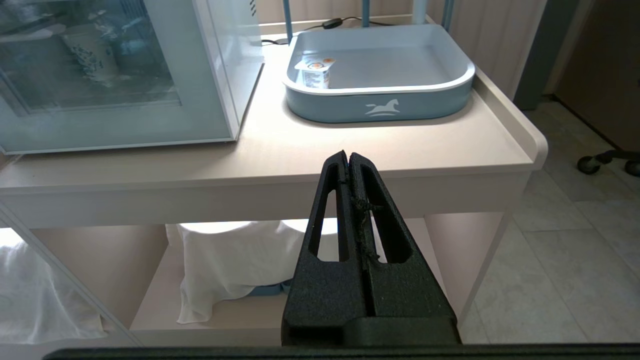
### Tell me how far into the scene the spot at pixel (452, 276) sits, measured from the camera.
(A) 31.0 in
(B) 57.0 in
(A) 31.0 in

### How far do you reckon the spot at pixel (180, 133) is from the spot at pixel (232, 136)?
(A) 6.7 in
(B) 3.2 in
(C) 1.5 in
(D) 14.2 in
(B) 3.2 in

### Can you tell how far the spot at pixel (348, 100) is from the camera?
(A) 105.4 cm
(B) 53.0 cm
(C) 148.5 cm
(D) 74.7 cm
(B) 53.0 cm

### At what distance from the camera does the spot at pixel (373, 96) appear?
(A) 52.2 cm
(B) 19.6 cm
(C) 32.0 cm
(A) 52.2 cm

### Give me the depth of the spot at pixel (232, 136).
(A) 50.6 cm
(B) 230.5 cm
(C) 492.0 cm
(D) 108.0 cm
(A) 50.6 cm

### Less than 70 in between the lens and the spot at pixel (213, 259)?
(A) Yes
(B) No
(A) Yes

